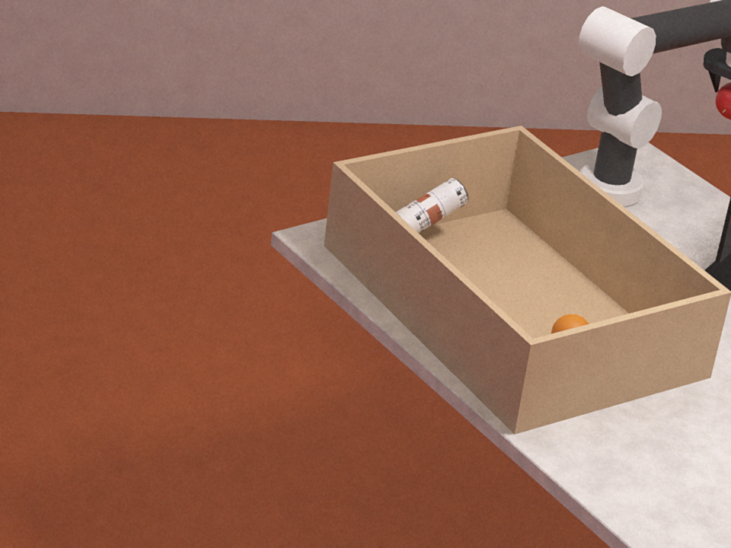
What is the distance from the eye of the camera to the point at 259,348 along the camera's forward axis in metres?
4.833

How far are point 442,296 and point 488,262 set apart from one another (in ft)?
1.117

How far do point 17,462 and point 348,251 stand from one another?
128.4 cm

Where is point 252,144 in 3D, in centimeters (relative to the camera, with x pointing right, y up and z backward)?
(-32.9, 37.8, -571.7)

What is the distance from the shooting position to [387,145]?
5799 millimetres

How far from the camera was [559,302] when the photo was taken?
3406 millimetres

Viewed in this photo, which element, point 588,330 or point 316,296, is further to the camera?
point 316,296

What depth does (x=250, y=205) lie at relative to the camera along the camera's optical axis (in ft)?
17.772

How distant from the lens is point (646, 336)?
3.115 m

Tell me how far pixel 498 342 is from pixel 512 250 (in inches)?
20.05

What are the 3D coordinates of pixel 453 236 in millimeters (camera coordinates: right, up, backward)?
(159, 68, -3559)

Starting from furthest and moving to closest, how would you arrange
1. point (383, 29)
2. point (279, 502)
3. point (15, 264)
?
point (383, 29) > point (15, 264) > point (279, 502)

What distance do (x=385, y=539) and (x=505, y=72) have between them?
6.656 ft

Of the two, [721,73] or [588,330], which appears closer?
[588,330]

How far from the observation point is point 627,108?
3.620 m

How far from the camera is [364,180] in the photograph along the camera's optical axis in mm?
3440

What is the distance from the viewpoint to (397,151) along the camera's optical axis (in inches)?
136.06
